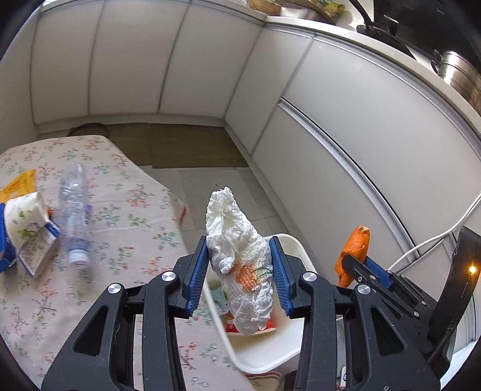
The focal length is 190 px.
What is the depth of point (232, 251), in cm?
10.1
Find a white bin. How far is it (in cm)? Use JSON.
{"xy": [268, 355], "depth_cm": 27.6}
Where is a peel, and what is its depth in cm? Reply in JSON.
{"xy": [356, 242], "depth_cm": 17.5}
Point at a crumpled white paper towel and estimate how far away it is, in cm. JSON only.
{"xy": [240, 256], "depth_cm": 10.1}
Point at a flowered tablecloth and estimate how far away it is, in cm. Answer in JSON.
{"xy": [126, 210], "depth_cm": 27.5}
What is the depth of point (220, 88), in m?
0.891
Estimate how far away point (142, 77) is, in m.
0.659
